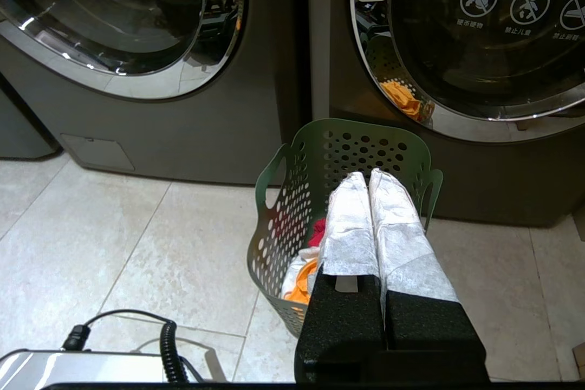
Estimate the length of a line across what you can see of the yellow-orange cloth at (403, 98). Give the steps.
Physical size ≈ 8.9 cm
Endpoints: (387, 82), (418, 114)
Apparent size = √((418 − 387)² + (114 − 82)²) = 45 px
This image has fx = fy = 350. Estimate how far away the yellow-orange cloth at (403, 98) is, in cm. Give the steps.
Distance from the camera = focal length × physical size ÷ apparent size = 350 × 8.9 ÷ 45 = 69.2 cm
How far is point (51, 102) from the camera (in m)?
0.80
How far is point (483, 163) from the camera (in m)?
0.77
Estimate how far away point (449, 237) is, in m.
0.92
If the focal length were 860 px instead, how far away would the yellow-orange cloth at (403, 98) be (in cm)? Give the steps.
Distance from the camera = focal length × physical size ÷ apparent size = 860 × 8.9 ÷ 45 = 170.1 cm
